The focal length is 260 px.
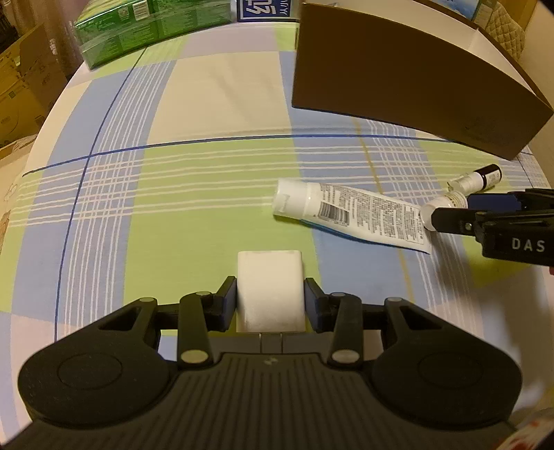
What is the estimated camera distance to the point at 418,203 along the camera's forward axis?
0.699ft

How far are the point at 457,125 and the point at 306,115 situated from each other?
0.605 feet

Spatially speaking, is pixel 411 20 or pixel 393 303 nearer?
pixel 393 303

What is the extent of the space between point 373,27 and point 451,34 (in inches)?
13.19

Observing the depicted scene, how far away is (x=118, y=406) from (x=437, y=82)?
1.005ft

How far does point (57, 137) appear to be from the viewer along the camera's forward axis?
0.241m

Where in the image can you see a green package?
(145, 27)

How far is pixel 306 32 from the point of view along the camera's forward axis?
175 mm

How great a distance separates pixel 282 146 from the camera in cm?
23.5

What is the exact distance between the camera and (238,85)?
275 millimetres

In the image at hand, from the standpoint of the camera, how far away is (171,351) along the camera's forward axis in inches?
5.88

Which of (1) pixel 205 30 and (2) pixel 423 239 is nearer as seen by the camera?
(2) pixel 423 239

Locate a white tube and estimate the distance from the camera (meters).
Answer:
(350,213), 0.188 meters

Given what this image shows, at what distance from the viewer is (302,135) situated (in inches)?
9.51

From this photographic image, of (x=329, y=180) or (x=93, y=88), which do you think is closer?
(x=329, y=180)

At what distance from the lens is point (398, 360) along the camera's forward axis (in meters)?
0.054

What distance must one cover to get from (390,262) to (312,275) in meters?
0.065

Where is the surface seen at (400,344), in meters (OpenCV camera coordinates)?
(0.037, 0.035, 0.061)

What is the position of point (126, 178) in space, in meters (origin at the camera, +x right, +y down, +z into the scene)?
(-0.136, -0.039, 0.215)

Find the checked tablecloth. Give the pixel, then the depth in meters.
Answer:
(194,193), 0.210 meters
